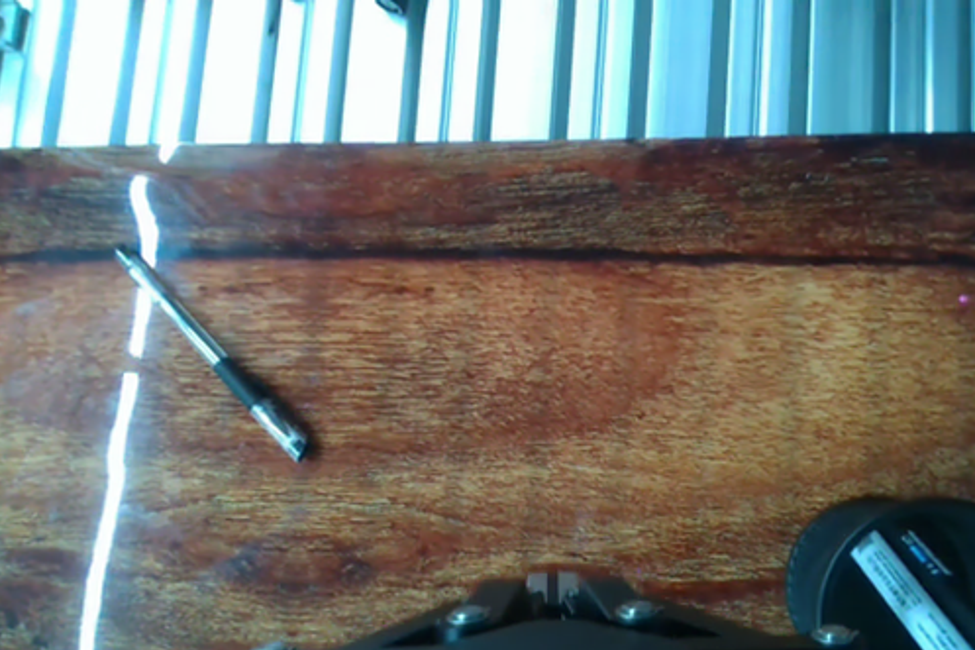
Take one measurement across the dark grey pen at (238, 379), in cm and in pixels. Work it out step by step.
Actual span ≈ 14.6 cm
Edges: (117, 248), (304, 451)
Span in pixels = √((304 - 117)² + (451 - 248)²) = 276 px
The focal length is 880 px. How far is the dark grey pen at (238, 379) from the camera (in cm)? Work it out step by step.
Depth = focal length · actual span / span in pixels = 880 · 14.6 / 276 = 46.6 cm
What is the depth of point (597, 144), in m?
0.448
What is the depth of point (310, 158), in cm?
46.2
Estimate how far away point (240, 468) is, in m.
0.443
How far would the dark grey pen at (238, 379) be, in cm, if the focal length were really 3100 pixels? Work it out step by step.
Depth = focal length · actual span / span in pixels = 3100 · 14.6 / 276 = 164.0 cm
